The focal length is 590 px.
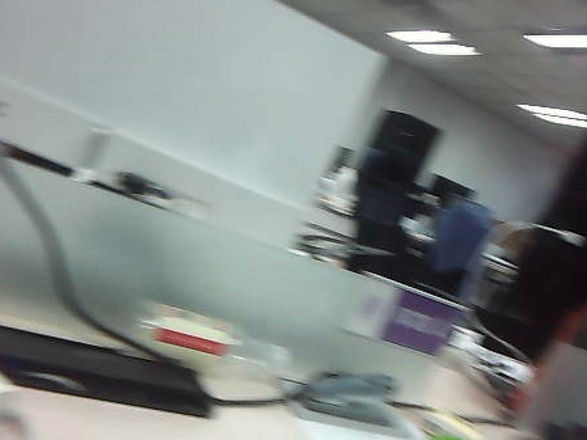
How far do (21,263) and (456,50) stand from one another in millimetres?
5694

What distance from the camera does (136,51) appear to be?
80.7 centimetres

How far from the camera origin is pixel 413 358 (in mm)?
858

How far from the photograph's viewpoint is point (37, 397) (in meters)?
0.525

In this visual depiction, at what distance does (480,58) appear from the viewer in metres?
5.734

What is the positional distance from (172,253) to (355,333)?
28.1 centimetres

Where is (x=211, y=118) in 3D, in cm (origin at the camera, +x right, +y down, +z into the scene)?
(-11.4, -14.1, 83.4)

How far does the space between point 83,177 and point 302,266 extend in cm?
32.1

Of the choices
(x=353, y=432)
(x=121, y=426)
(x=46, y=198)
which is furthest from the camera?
(x=353, y=432)

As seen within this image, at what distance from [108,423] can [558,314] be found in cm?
90.8

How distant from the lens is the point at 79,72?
31.67 inches

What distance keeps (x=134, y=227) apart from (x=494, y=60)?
560.2 cm

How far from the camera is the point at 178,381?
637mm

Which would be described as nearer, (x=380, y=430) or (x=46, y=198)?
(x=46, y=198)

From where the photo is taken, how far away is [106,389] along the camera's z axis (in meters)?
0.575

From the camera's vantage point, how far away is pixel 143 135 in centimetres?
82.7

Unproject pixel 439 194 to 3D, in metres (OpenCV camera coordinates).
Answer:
(1.398, -0.244, 5.690)

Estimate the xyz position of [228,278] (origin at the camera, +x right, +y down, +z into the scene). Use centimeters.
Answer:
(-8.0, 7.2, 73.0)

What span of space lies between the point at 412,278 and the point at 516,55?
3732mm

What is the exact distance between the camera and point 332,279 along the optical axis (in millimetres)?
776

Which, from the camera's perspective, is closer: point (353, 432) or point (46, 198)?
point (46, 198)

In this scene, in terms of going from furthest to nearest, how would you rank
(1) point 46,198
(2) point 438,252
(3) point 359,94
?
1. (2) point 438,252
2. (3) point 359,94
3. (1) point 46,198
